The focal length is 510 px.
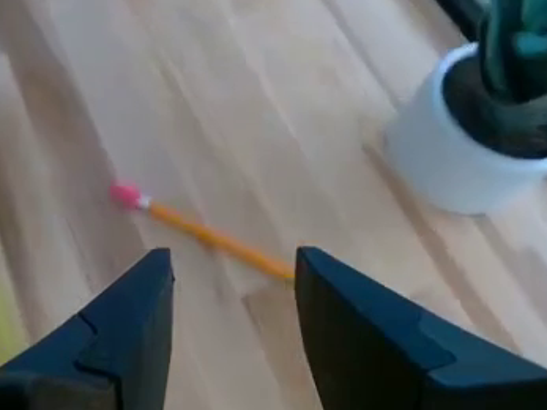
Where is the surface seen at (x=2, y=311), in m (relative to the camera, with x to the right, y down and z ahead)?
(-0.171, 0.068, 0.305)

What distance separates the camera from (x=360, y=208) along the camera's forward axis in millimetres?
385

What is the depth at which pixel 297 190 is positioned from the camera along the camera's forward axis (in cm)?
38.2

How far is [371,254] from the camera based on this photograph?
0.372 m

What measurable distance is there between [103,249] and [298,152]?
0.162 metres

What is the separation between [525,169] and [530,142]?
22 mm

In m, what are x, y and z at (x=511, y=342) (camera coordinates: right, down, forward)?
(0.153, 0.090, 0.365)

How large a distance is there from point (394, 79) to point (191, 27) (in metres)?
0.176

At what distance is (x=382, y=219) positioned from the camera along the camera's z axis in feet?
1.264

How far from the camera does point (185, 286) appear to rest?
13.24 inches

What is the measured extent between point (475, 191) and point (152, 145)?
0.226m

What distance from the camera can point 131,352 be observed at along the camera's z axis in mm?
63

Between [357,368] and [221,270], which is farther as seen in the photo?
[221,270]

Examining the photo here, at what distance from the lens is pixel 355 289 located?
88mm

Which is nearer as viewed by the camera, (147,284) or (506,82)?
(147,284)

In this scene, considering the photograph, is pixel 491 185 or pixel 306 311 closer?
pixel 306 311

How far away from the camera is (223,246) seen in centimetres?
35.0
